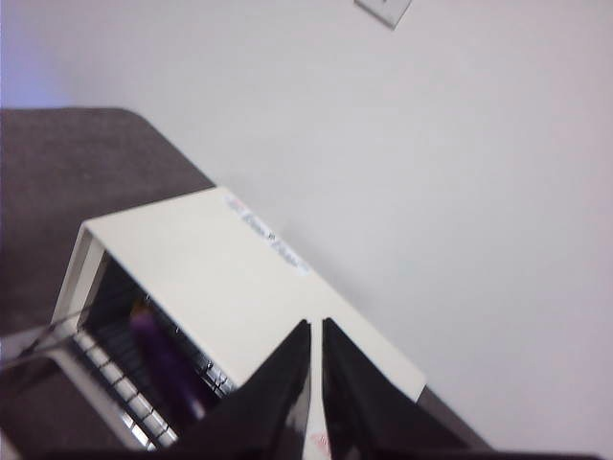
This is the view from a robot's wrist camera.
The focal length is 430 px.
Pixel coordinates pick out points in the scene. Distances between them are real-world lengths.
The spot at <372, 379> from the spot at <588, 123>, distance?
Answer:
About 66.0 cm apart.
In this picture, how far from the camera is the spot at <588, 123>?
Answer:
I'd estimate 60.2 cm.
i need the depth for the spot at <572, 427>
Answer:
Roughly 71.1 cm from the viewpoint.
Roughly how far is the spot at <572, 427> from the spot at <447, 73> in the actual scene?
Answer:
The distance is about 61.1 cm.
